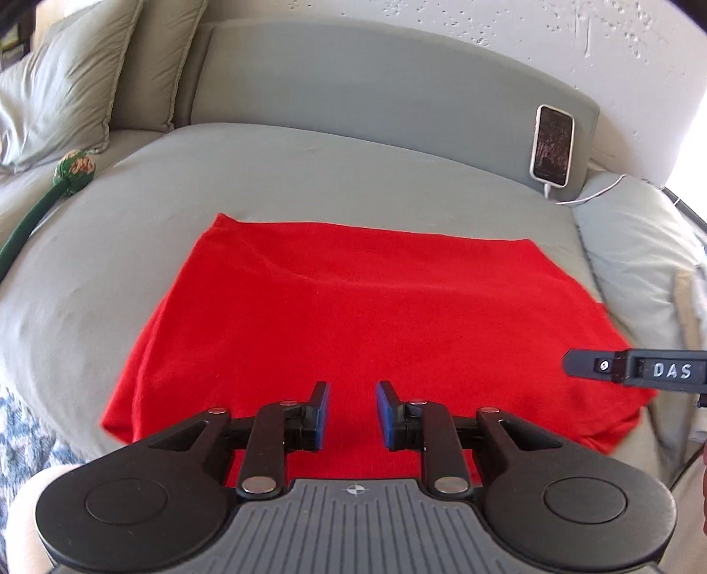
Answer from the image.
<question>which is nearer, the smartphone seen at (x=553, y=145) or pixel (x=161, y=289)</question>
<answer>pixel (x=161, y=289)</answer>
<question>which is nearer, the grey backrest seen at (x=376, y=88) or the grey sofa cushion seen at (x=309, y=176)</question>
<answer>grey sofa cushion</answer>
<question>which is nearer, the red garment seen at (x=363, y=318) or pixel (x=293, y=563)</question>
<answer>pixel (x=293, y=563)</answer>
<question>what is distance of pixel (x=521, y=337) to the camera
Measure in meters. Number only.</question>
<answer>0.243</answer>
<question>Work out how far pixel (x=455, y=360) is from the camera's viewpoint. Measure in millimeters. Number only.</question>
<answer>215</answer>
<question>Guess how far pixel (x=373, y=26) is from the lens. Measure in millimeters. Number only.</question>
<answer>479</answer>
